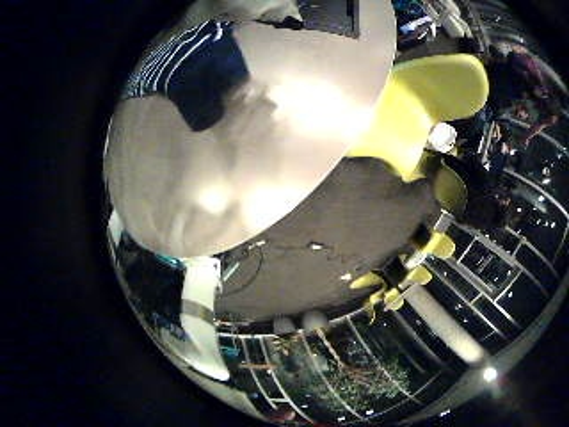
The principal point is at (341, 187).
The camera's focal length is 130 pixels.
Measured from the camera, the point at [347, 246] sits behind the point at [303, 155] by 1.3 m.
The real-world distance between the point at [347, 246] and the point at [434, 244] is approximately 1.7 m.
The scene depth at the point at [352, 100] is 0.2 m.
In camera coordinates, the point at [271, 265] has a depth of 1.2 m.
